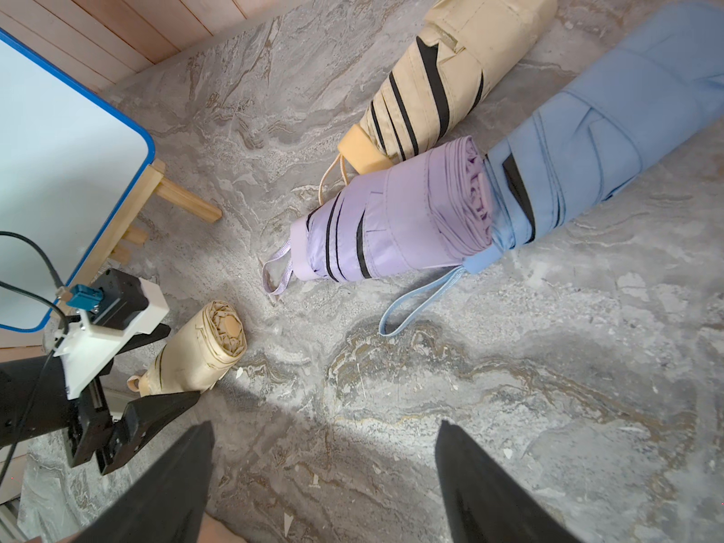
What's the remaining forward stroke to the blue fabric located at <668, 64>? A rough figure will do. Tell me briefly.
Answer:
Estimated 11 cm.
Quick one: lateral offset from the jaws to the blue fabric located at <668, 64>? A rough figure will do. Tell me briefly.
Answer:
Estimate: 16 cm right.
